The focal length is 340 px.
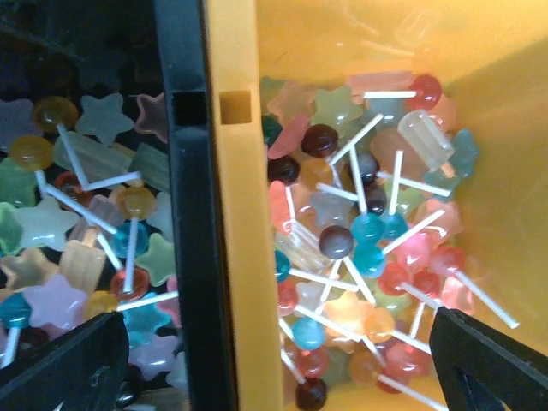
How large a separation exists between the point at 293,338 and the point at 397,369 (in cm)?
4.9

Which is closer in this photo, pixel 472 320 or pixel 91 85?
pixel 472 320

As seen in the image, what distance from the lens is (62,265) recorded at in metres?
0.139

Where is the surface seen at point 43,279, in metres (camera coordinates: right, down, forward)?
(-0.099, 0.030, 0.140)

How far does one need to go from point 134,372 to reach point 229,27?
0.147 metres

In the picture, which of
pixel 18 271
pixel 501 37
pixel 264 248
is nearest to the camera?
pixel 264 248

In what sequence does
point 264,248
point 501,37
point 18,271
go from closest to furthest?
1. point 264,248
2. point 501,37
3. point 18,271

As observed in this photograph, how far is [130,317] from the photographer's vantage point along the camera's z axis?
0.145 meters

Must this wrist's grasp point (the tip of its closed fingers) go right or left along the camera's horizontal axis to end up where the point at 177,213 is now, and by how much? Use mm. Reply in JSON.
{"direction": "left", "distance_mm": 22}

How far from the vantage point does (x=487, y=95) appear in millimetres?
136

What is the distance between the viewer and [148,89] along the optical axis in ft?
0.465

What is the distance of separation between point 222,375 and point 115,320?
37 mm

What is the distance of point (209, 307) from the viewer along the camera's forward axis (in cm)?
7.1

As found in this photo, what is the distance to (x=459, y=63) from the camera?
0.450 ft

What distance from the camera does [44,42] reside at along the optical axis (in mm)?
135

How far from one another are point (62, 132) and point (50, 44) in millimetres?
35

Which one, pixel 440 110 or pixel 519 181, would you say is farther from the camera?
pixel 440 110

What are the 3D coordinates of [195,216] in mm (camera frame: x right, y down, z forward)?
(-17, 2, 70)

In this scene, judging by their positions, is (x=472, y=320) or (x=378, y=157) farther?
(x=378, y=157)

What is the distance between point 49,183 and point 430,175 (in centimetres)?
16.3

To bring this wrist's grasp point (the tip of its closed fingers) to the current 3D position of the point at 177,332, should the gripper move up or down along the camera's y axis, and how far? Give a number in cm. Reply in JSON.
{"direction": "down", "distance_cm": 2.1}

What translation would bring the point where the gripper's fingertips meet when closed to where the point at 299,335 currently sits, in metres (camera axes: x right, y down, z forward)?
(0.009, 0.019, 0.048)

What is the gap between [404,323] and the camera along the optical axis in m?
0.152

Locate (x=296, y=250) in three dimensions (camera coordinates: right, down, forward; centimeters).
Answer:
(0.8, 1.8, 14.2)

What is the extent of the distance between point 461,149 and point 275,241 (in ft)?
0.304

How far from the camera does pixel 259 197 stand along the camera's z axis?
0.070 m

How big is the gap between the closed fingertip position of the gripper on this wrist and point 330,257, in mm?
50
